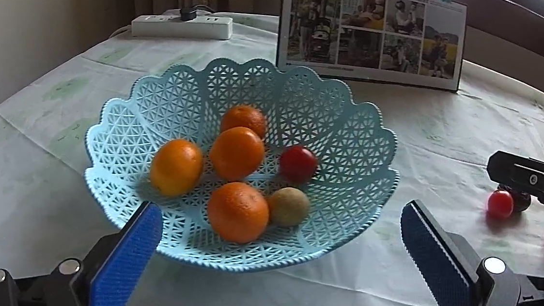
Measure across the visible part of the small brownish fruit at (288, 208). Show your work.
Actual size ~ 2.6 cm
Endpoints: (285, 187), (292, 226)
Size in the image = sqrt((292 - 285)**2 + (226 - 187)**2) = 40 px
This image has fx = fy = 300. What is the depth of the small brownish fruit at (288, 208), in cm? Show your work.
Depth = focal length * actual size / size in the image = 300 * 2.6 / 40 = 19.5 cm
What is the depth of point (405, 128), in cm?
31.4
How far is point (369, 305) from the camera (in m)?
0.151
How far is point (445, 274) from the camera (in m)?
0.070
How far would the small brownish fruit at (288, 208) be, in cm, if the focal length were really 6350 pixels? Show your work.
Depth = focal length * actual size / size in the image = 6350 * 2.6 / 40 = 412.8 cm
